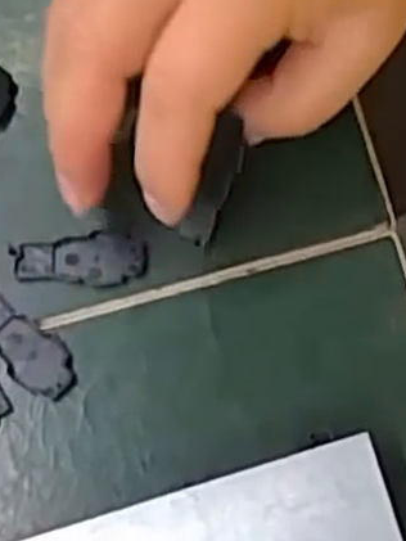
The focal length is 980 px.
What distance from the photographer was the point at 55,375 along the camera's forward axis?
28.9 centimetres

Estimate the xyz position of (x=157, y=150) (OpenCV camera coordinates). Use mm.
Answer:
(-11, -30, 255)

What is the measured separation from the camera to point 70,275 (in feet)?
0.97

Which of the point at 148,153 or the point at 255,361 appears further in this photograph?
the point at 255,361

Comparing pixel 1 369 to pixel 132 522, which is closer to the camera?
pixel 132 522

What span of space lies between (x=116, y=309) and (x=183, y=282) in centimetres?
2.1

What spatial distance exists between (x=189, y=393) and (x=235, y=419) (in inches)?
0.61

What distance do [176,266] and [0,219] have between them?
0.06 m

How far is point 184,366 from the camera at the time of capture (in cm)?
28.6

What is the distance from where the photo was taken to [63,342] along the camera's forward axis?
29.2cm

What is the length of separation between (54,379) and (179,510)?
0.186ft

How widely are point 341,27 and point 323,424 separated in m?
0.11

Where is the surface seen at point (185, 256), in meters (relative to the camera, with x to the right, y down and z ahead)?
(-0.005, -0.004, 0.293)

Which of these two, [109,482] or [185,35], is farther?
[109,482]

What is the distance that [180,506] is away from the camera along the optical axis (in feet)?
0.85

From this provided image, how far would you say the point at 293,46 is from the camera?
0.872ft

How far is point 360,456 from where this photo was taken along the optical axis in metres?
0.25

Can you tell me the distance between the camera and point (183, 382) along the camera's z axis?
28.5 centimetres

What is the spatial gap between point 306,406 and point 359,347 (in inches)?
0.91

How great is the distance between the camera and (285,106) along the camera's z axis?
0.917 ft

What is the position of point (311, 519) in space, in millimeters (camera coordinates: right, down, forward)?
(28, 65, 252)
